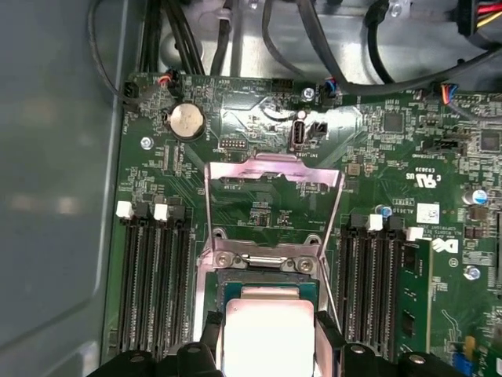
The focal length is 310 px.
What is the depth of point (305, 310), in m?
0.143
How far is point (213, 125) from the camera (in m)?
0.186
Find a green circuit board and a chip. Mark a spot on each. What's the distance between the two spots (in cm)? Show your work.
Green circuit board: pixel (410, 157), depth ≈ 18.3 cm
Chip: pixel (393, 121), depth ≈ 18.5 cm
Offset in the image plane ≈ 2.4 cm
Depth offset = 18.5 − 18.3 = 0.2 cm
Straight-line distance = √(offset in the image plane² + depth offset²) = √(2.4² + 0.2²) = 2.4 cm
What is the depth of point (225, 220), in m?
0.182
